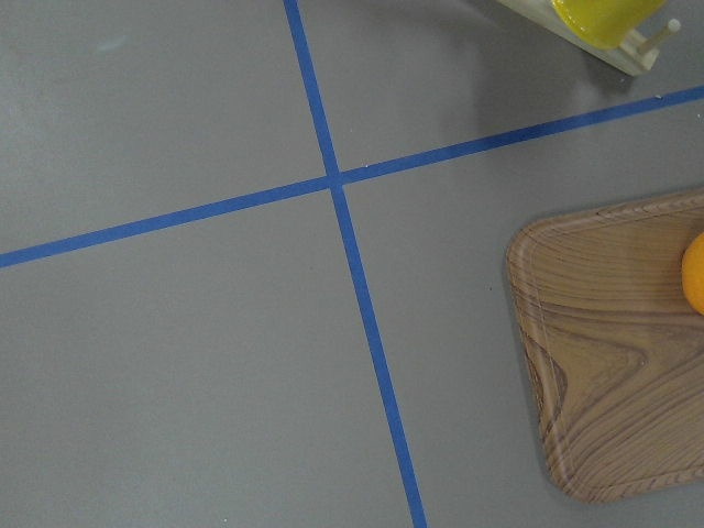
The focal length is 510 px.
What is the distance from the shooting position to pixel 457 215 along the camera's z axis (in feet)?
1.300

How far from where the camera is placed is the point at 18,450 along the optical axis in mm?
383

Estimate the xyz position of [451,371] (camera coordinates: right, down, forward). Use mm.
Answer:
(77, 81, 394)

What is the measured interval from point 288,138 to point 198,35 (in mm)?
105

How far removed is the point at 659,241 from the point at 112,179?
1.370 ft

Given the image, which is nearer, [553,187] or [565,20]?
[565,20]

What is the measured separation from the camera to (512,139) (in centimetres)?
39.9

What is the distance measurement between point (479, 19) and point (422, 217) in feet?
0.531

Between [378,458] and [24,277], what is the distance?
11.89 inches

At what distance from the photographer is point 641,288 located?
0.384 m

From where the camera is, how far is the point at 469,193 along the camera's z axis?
397 millimetres

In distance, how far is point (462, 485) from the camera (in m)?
0.393

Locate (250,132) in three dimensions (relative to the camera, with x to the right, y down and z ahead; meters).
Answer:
(-0.078, -0.103, 0.392)

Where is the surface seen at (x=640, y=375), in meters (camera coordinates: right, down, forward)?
(0.217, 0.082, 0.383)

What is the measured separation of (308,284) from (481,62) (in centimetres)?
22.0

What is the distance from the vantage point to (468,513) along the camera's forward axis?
0.393 meters

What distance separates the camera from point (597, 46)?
35.0 centimetres

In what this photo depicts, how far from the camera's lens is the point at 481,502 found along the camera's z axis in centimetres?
39.4

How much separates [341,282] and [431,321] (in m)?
0.076

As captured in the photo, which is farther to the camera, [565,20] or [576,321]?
[576,321]
